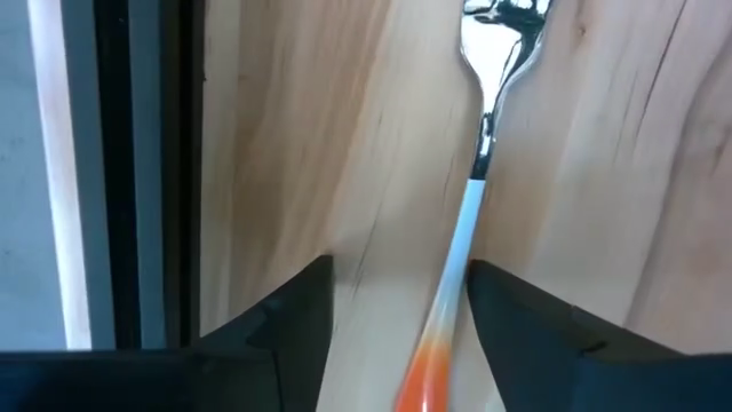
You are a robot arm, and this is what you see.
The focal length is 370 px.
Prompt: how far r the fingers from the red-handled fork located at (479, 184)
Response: around 34 millimeters

